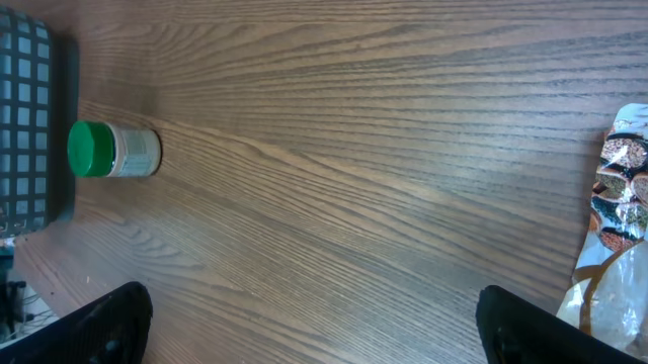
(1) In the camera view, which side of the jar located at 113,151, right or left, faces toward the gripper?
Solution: Right.
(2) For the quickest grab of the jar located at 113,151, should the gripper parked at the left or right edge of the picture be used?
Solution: Left.
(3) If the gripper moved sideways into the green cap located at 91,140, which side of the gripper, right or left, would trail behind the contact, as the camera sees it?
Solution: Right.
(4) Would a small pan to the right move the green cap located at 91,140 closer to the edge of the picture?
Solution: Yes.
